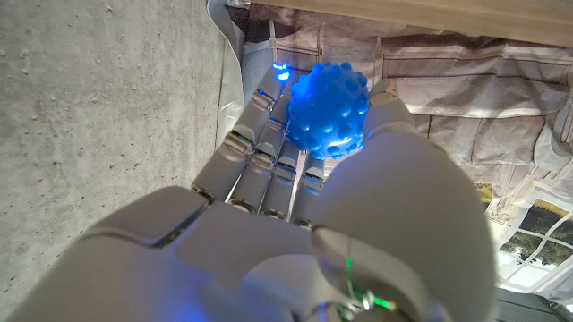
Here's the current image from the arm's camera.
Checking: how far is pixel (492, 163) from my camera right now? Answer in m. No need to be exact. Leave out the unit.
0.69
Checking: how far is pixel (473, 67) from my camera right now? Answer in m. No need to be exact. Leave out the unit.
0.60
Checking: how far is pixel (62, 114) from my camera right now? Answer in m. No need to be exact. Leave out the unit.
0.30
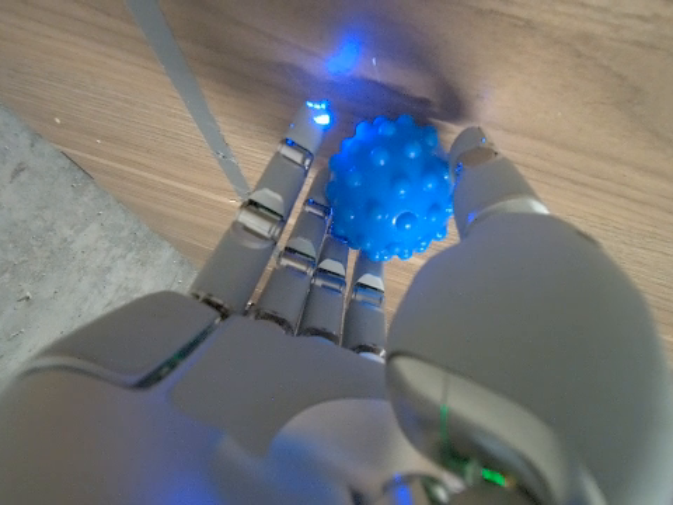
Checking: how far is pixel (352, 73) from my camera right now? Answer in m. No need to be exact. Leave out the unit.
0.14
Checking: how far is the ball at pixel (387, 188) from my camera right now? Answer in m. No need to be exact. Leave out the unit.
0.12
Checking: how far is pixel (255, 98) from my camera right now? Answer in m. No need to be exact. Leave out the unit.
0.17
